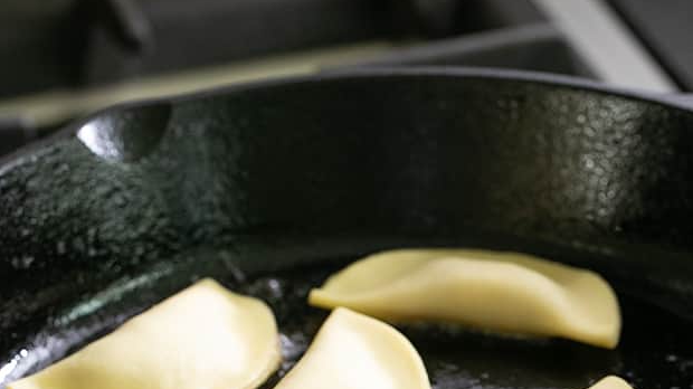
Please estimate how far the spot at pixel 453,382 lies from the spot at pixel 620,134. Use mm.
Best guess: 100mm.
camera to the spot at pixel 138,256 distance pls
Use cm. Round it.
68cm or so.
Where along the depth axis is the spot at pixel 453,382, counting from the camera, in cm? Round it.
Its depth is about 62cm.
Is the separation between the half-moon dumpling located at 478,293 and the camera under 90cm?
yes
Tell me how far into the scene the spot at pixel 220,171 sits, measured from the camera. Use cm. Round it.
It's roughly 68cm from the lens.
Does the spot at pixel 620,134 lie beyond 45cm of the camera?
yes
